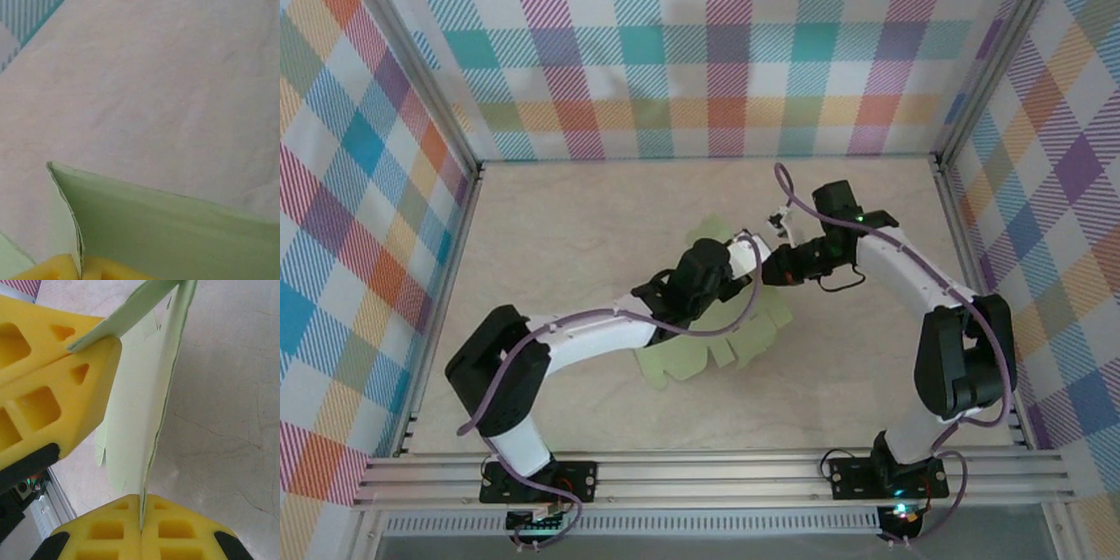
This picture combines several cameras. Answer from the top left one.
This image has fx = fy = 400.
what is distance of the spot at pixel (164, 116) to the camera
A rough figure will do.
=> 340 millimeters
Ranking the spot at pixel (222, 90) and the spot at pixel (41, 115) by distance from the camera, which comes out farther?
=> the spot at pixel (41, 115)
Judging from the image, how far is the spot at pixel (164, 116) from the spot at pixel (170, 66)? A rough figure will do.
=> 54 millimeters
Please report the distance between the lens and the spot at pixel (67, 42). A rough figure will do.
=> 453 millimeters
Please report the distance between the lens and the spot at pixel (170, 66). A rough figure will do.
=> 367 millimeters
